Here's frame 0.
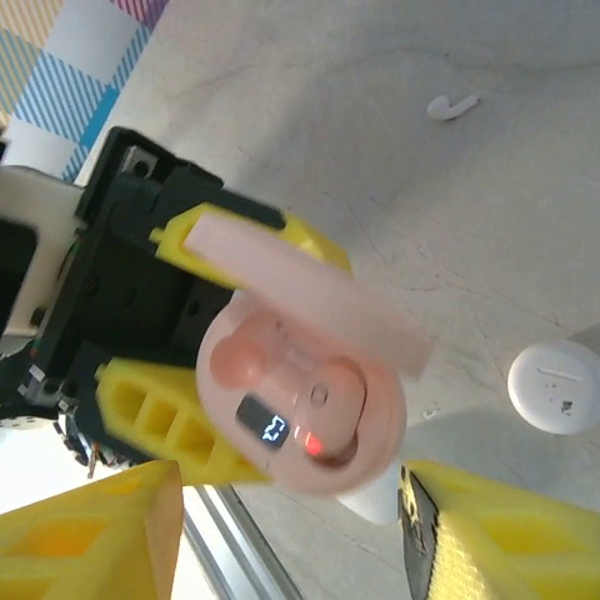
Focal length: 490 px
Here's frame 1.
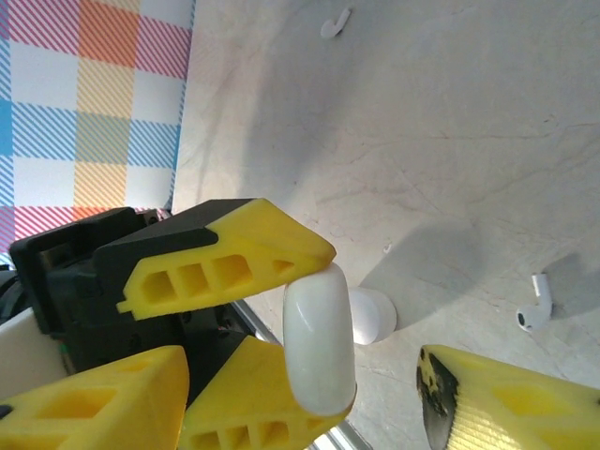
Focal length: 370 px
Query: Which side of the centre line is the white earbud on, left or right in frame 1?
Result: right
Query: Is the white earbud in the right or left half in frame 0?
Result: right
